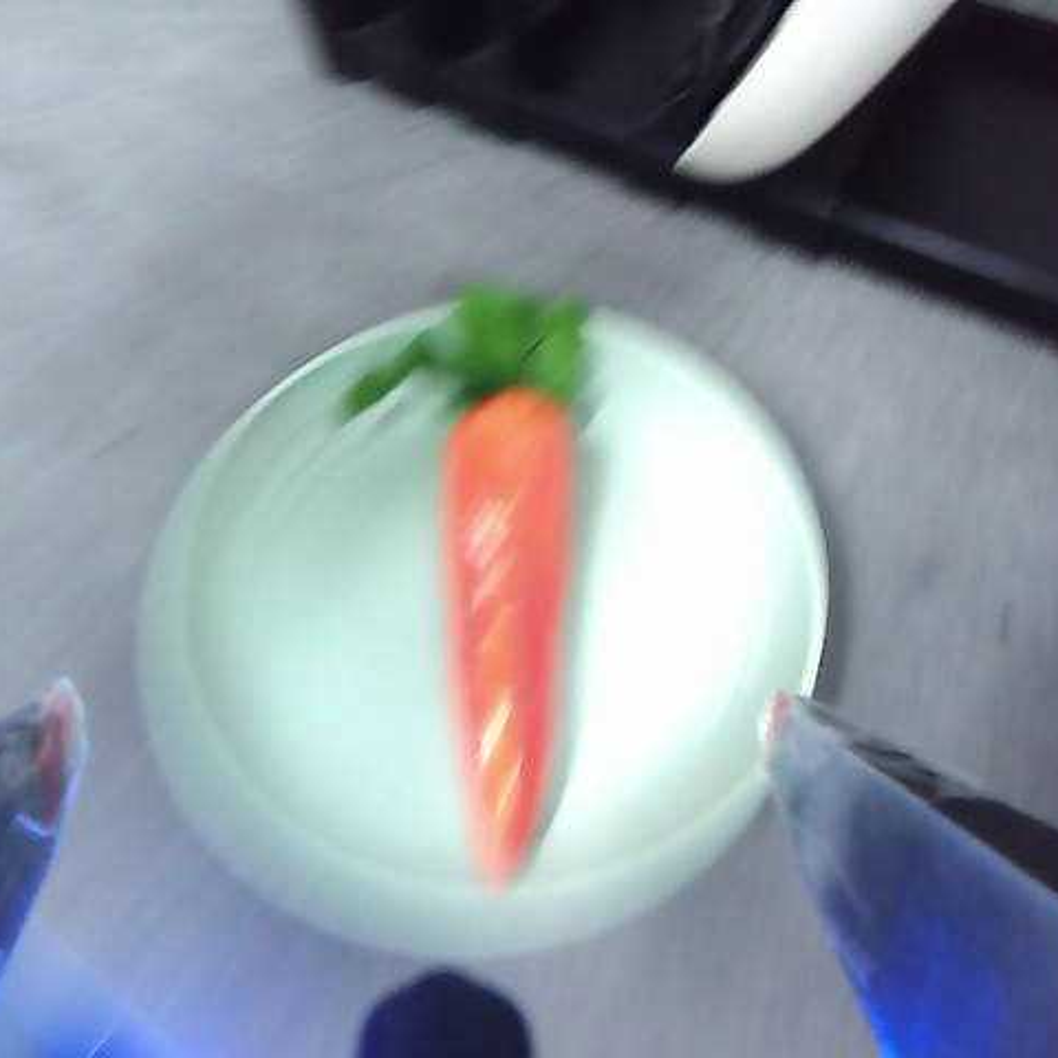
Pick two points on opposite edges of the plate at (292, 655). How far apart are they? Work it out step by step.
True span ≈ 21.7 cm
Opposite edges: (139, 624), (820, 643)
Apparent span = √((820 − 139)² + (643 − 624)²) = 681 px
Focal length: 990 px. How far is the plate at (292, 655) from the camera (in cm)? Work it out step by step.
Depth = focal length × true span / apparent span = 990 × 21.7 / 681 = 31.5 cm
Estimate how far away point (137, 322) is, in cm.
39.4
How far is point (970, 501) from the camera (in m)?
0.30
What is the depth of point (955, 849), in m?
0.08
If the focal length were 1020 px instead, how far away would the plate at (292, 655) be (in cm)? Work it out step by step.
Depth = focal length × true span / apparent span = 1020 × 21.7 / 681 = 32.5 cm
